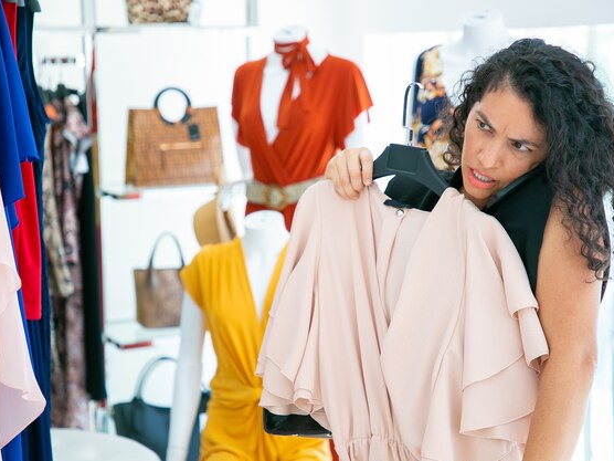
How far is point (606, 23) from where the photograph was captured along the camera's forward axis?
9.52 ft

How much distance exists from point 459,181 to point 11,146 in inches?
33.7

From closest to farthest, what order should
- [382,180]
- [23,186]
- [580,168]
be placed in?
[580,168]
[23,186]
[382,180]

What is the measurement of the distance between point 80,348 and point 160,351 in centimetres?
43

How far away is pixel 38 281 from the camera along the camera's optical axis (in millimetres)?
2080

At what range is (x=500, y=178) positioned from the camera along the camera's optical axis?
1.48m

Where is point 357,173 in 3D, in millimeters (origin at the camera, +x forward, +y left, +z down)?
(1620, -89, -102)

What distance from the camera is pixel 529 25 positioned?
314 cm

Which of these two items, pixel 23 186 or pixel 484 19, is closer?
pixel 23 186

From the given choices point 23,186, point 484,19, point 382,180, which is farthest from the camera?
point 382,180

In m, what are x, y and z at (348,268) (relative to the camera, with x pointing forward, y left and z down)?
(1.66, -0.08, 0.07)

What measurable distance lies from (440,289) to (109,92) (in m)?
2.72

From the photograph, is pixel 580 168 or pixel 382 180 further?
pixel 382 180

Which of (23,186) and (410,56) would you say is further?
(410,56)

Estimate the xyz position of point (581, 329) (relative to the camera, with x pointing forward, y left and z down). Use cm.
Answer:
(140, -42, 15)

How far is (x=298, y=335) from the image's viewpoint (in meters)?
1.62

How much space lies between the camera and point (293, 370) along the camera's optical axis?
1.62 metres

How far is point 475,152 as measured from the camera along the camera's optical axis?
1488mm

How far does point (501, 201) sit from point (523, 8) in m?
1.83

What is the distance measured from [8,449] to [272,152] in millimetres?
1533

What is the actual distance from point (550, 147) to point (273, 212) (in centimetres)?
131

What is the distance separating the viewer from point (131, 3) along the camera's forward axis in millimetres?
3418

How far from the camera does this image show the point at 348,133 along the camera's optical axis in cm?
314
